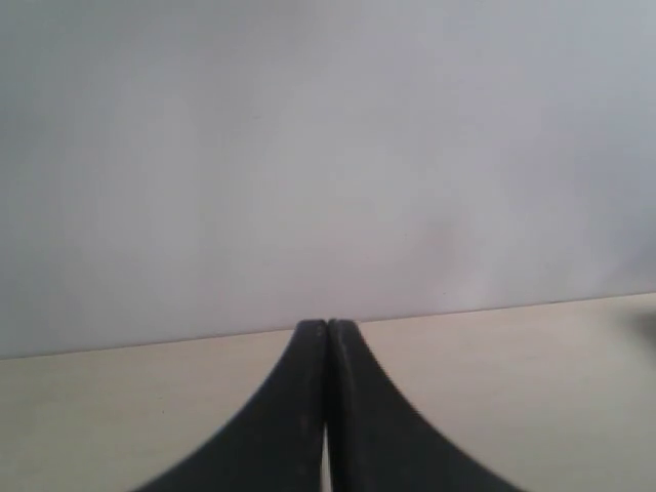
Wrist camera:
1. Pixel [189, 315] nearer to the lens than pixel [142, 44]?
No.
2. Can you tell how far pixel [52, 424] is from the camera in m? Round it. Leave out the unit.
0.63
3. Out of pixel [612, 420] and pixel [81, 59], which is closer in?
pixel [81, 59]
4. What's the distance to pixel [335, 82] from the camera position in m? Round it. Leave out the unit.
0.68
